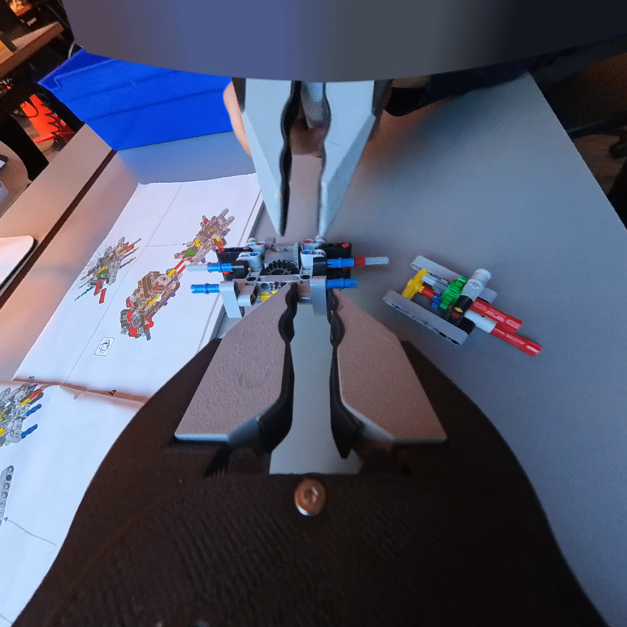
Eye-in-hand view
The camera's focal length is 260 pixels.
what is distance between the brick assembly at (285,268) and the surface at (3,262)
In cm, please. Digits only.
43.7
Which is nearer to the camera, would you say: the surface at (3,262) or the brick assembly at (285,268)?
brick assembly at (285,268)
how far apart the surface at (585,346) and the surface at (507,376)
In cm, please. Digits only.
4.4
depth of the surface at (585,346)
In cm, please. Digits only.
14.5
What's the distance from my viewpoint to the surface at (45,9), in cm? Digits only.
294.7
